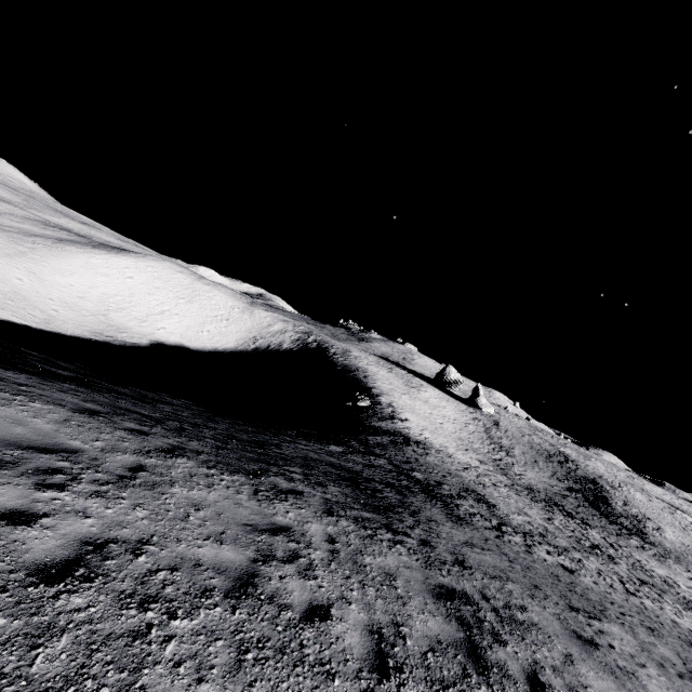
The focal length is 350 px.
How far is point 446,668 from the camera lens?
5141 mm

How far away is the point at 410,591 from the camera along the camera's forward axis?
6.79 metres

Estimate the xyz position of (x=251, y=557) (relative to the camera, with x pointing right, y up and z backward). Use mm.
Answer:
(-1519, -3394, -5555)

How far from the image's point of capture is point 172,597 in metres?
4.14

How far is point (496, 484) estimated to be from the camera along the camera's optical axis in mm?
35344

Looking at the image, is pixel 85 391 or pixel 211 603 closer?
pixel 211 603

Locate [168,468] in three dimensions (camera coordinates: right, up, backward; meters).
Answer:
(-3.62, -2.50, -7.04)

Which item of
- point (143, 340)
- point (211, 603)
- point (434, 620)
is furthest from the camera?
point (143, 340)

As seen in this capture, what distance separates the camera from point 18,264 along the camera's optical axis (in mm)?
66312

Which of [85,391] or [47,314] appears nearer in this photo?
[85,391]

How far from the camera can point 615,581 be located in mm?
18953

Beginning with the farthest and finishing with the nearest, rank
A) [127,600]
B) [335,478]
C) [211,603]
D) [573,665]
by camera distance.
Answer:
[335,478], [573,665], [211,603], [127,600]

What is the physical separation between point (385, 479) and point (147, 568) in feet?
46.2

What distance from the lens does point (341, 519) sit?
859 cm

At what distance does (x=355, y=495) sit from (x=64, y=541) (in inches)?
342

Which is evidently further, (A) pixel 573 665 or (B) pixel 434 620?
(A) pixel 573 665

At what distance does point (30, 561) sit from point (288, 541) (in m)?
3.86

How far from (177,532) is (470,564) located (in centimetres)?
836

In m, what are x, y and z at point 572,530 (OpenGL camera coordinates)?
(19.76, -16.08, -30.19)

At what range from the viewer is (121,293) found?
78.6 metres

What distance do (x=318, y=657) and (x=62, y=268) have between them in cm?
9339

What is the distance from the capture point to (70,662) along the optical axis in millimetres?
3027

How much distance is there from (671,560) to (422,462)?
3518 centimetres
